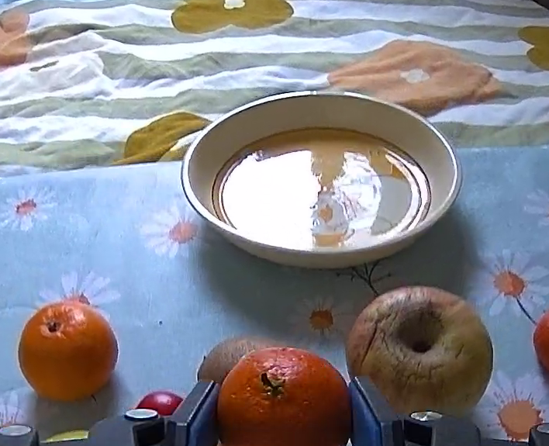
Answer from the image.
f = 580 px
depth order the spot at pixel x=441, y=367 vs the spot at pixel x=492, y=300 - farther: The spot at pixel x=492, y=300
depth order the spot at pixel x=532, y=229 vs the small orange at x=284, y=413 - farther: The spot at pixel x=532, y=229
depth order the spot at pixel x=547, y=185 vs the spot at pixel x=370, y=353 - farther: The spot at pixel x=547, y=185
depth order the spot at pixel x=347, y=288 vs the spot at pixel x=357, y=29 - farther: The spot at pixel x=357, y=29
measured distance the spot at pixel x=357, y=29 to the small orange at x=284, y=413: 1.067 metres
